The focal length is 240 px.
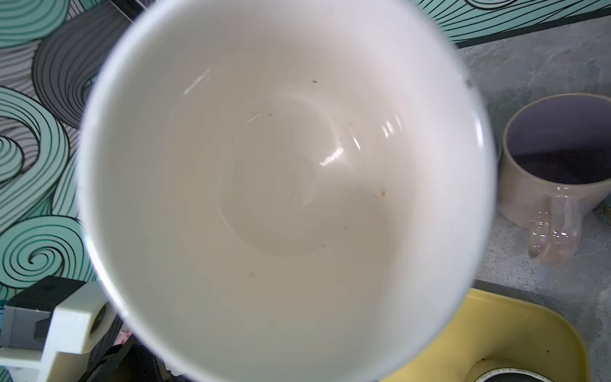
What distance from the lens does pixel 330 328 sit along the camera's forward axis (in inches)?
2.94

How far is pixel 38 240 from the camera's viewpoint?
52.3cm

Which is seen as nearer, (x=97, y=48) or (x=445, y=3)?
(x=445, y=3)

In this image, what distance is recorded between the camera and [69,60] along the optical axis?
1.759 feet

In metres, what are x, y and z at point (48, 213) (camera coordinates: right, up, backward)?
(-0.538, -0.044, -0.530)

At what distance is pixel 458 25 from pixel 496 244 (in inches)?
14.48

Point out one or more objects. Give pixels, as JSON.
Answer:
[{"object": "mug", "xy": [286, 181]}]

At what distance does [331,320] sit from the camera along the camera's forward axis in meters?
0.077

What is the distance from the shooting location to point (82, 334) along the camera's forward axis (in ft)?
0.509

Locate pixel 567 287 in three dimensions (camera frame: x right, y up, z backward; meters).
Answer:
(0.266, -0.092, -0.241)

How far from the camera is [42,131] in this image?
1.688 ft

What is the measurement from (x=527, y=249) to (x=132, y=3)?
0.893 metres

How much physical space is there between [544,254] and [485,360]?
121mm

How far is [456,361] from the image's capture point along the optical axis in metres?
0.261

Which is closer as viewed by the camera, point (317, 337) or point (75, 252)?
point (317, 337)

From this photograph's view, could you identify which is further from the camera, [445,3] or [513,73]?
[445,3]

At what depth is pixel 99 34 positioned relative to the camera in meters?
0.572

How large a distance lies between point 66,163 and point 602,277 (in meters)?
0.880
